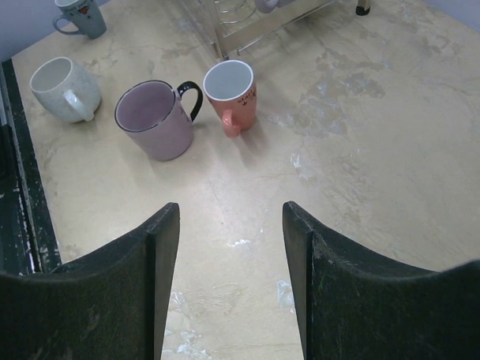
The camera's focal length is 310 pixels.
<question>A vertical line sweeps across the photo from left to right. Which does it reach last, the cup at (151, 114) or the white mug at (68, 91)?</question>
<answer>the cup</answer>
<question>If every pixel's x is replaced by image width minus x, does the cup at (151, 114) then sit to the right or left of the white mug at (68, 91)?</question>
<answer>left</answer>
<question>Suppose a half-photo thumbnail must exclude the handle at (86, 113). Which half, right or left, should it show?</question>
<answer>right</answer>
